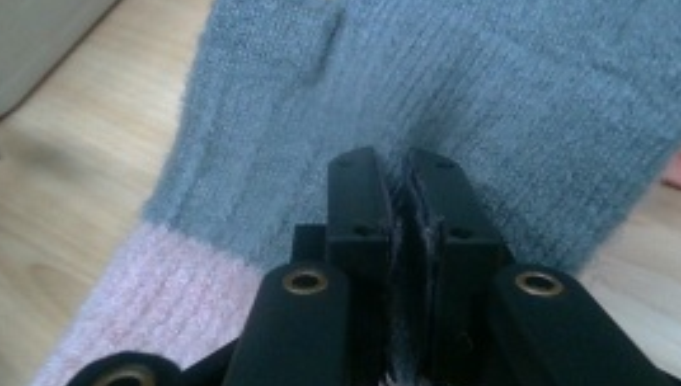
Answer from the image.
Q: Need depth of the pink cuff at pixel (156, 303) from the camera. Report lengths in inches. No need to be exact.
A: approx. 6in
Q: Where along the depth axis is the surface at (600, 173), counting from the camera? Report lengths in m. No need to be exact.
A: approx. 0.11m
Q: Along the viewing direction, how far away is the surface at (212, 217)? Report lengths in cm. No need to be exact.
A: approx. 15cm
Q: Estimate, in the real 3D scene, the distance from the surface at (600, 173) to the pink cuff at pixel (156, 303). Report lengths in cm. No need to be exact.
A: approx. 12cm
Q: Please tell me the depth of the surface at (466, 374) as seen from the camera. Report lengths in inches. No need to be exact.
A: approx. 3in
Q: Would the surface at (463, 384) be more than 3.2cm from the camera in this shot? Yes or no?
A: yes
